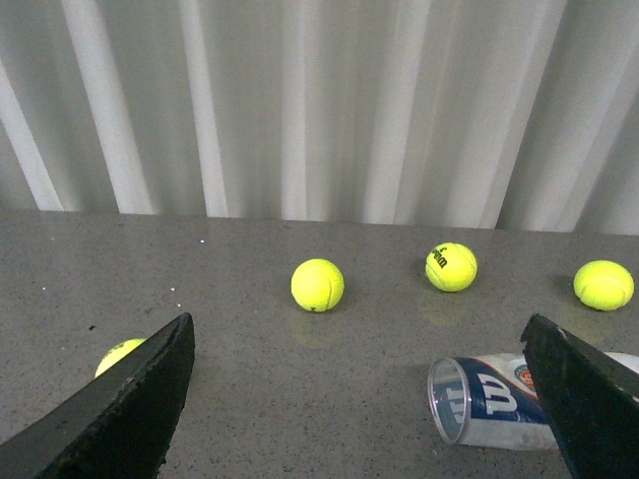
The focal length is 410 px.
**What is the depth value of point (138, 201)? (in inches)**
Approximately 28.6 in.

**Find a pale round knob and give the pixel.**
I can't find the pale round knob in this picture.

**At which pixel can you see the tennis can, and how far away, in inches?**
(487, 400), 12.0 in

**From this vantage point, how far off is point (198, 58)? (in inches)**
Roughly 23.0 in from the viewpoint.

